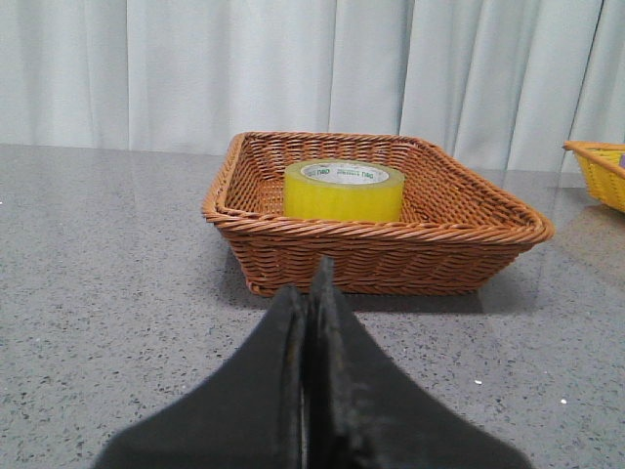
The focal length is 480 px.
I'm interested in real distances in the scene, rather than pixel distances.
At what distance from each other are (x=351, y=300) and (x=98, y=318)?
0.551 feet

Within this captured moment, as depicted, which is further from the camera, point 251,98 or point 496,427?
point 251,98

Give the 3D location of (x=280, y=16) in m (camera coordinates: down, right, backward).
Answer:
(-0.293, -0.048, -0.718)

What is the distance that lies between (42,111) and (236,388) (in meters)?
0.810

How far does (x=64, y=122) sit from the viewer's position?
75.5cm

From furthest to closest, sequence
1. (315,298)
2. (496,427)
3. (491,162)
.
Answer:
(491,162), (496,427), (315,298)

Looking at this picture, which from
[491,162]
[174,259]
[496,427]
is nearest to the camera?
[496,427]

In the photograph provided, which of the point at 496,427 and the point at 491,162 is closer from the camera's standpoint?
the point at 496,427

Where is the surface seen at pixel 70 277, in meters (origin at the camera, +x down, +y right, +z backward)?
(0.048, -0.179, -0.356)

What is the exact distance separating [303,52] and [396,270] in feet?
1.630

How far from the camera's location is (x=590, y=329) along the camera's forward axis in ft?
1.076

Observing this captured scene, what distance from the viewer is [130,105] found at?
0.748 metres

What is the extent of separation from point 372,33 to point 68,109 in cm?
48.1

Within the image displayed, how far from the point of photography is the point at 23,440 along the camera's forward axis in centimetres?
21.2

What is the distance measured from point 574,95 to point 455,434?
84.4cm

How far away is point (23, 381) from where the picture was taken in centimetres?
24.8

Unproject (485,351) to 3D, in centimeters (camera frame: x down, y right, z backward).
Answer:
(8.5, 10.6, -29.6)

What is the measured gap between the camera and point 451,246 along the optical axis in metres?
0.310

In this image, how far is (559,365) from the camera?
0.287m

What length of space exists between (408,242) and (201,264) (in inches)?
6.83

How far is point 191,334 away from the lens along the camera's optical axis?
295mm

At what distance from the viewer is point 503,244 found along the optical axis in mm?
310

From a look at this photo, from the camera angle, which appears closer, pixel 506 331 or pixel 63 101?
pixel 506 331
